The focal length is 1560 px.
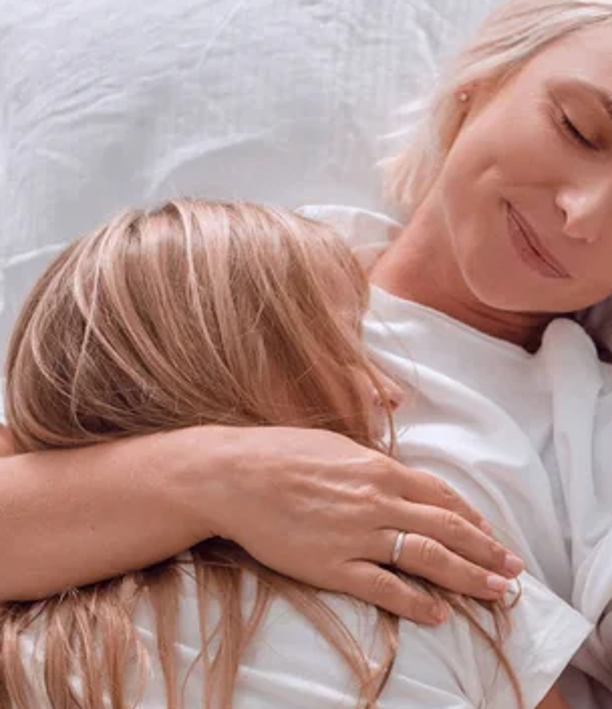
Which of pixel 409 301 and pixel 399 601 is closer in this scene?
pixel 399 601

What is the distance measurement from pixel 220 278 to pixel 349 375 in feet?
0.41

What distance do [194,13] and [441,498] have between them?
608mm

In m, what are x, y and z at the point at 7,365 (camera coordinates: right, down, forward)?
(-0.23, 0.01, 1.22)

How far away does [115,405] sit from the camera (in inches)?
46.9

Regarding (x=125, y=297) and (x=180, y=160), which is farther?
(x=180, y=160)

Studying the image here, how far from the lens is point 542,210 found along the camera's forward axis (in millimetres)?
1260

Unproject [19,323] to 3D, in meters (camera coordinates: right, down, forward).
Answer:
(-0.22, -0.02, 1.23)

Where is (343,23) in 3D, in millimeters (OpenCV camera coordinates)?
(36, -314, 1503)

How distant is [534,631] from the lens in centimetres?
114

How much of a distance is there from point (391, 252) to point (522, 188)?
0.59 feet

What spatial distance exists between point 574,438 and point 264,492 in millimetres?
286

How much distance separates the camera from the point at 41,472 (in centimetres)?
118

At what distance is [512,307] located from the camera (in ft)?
4.26

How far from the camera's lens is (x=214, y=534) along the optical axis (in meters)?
1.13

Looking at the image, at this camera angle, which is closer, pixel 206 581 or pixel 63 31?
pixel 206 581

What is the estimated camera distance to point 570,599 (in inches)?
48.8

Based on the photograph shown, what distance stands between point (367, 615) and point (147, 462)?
0.20 metres

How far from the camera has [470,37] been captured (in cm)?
149

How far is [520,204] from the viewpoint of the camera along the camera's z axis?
1271 mm

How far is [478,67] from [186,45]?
1.02ft
